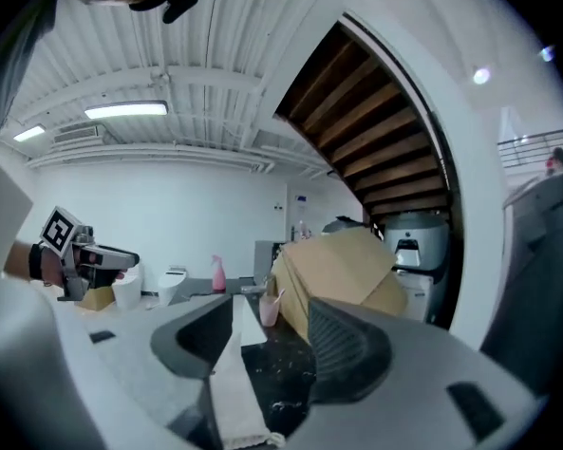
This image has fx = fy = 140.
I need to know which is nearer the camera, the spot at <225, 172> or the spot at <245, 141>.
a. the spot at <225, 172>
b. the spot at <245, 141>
b
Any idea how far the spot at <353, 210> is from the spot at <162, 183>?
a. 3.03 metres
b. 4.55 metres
b
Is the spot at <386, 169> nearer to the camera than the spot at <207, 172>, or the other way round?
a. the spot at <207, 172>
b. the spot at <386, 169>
b
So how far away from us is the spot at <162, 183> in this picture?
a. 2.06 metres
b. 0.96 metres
a
